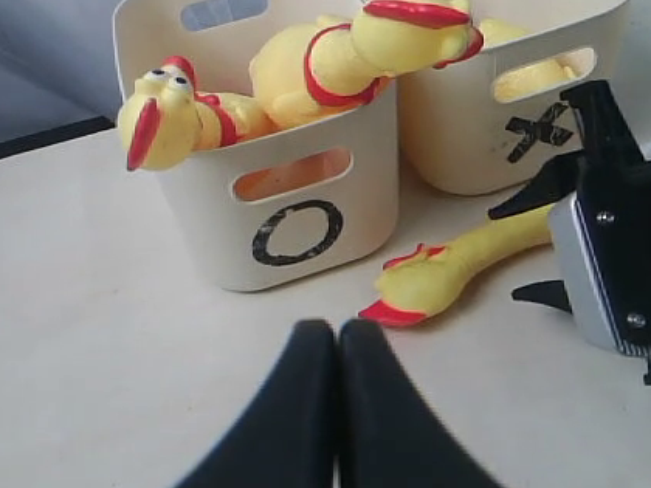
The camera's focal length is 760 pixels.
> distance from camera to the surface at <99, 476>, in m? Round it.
0.48m
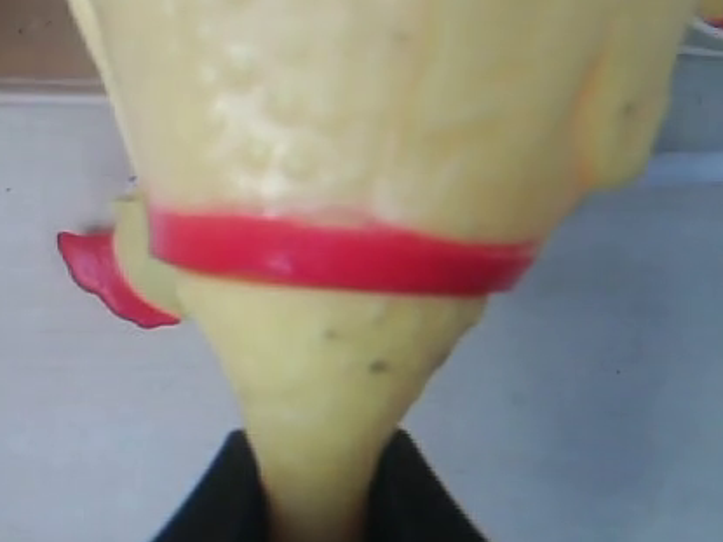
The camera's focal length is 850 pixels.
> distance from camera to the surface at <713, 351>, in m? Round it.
0.39m
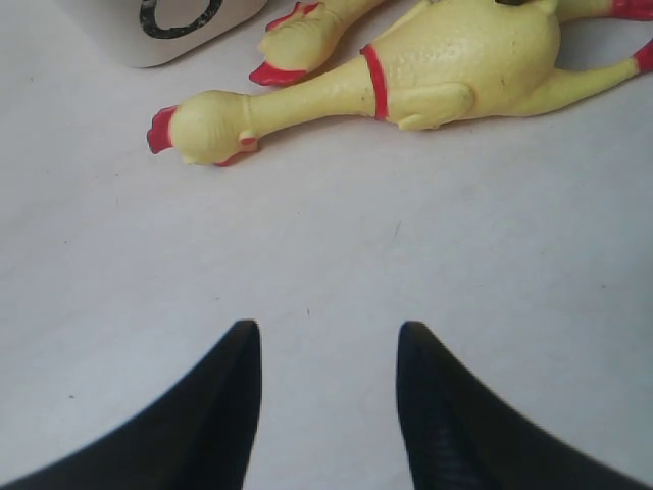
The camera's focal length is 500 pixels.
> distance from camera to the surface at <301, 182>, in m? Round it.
0.36m
